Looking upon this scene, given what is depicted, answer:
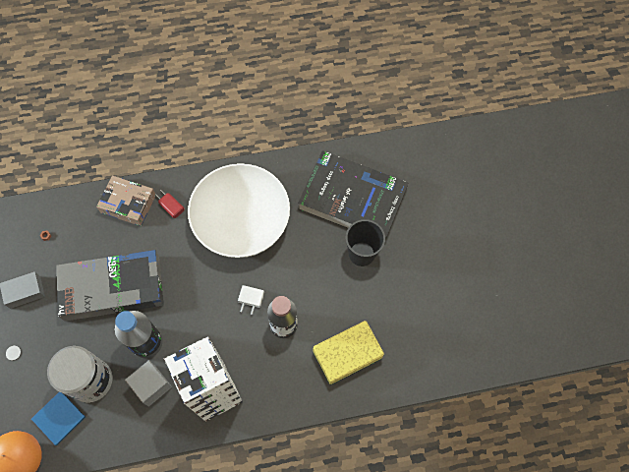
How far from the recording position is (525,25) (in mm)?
2557

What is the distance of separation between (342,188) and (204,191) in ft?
0.834

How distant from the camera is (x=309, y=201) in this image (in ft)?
4.099

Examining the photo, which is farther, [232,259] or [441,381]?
[232,259]

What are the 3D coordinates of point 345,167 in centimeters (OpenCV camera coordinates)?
(5.8, -12.8, 127.6)

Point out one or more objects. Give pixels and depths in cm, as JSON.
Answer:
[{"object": "block", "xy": [148, 383], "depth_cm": 110.4}, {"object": "bowl", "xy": [239, 210], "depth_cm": 126.8}]

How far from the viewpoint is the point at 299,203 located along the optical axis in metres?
1.248

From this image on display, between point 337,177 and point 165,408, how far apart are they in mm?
512

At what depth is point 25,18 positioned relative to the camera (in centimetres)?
254.2

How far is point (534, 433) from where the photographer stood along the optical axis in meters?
2.011

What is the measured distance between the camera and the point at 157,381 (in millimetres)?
1106

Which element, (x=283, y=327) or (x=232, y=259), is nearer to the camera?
(x=283, y=327)

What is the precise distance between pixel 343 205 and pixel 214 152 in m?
1.188

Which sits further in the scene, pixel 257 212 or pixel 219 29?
pixel 219 29

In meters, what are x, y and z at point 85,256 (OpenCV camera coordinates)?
(-0.416, 0.037, 1.236)

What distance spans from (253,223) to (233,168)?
0.108 meters

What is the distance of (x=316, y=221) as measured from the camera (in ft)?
4.154

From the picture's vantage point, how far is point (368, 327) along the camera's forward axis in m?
1.157
